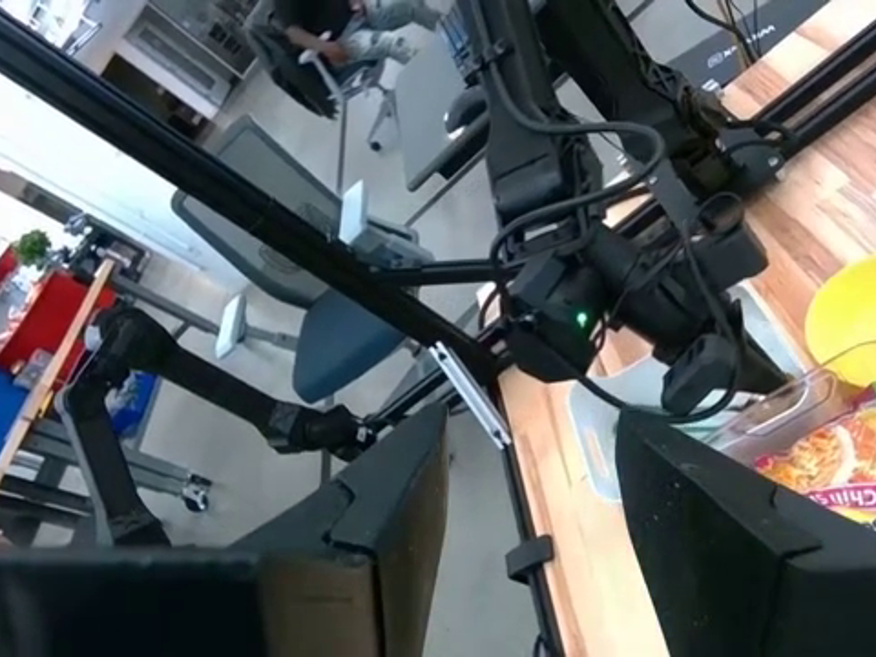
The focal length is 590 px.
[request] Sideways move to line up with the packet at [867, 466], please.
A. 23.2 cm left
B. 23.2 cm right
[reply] B.
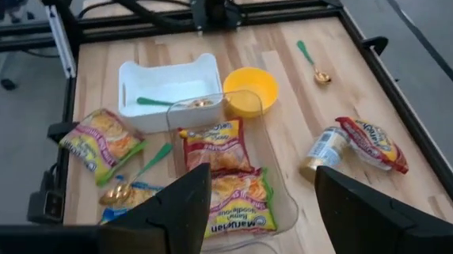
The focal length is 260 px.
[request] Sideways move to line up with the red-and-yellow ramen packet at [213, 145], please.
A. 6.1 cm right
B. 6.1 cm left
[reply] B.
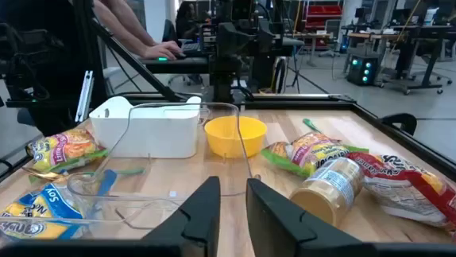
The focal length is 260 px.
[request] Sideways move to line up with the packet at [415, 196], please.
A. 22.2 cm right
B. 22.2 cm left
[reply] A.
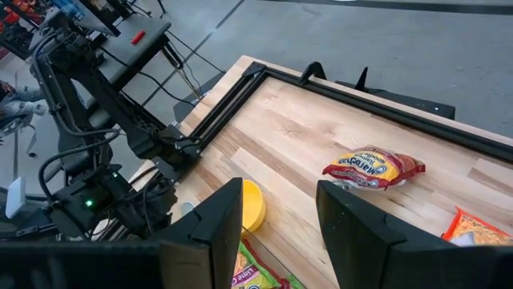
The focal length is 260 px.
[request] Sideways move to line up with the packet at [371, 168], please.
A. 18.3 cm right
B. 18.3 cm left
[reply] A.
